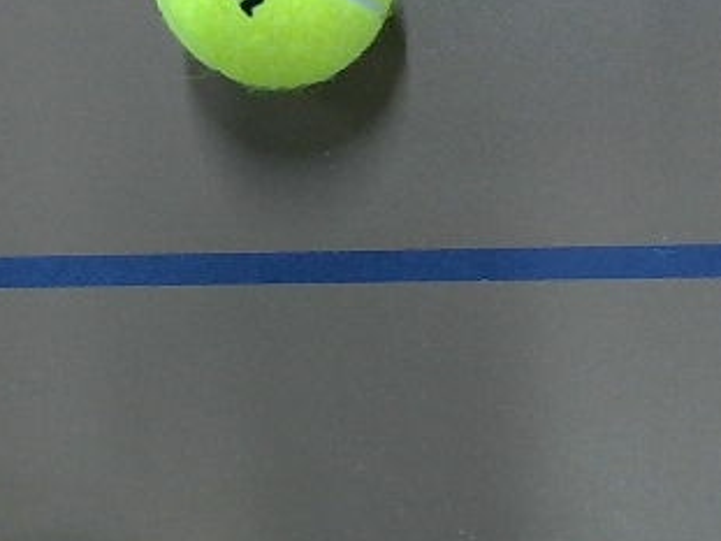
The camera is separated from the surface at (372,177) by 33.5 cm.
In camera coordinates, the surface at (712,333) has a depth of 31.9 cm.
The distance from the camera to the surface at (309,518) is 34.3 cm.
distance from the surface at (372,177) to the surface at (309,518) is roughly 11.0 cm
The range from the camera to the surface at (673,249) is 32.0 cm.
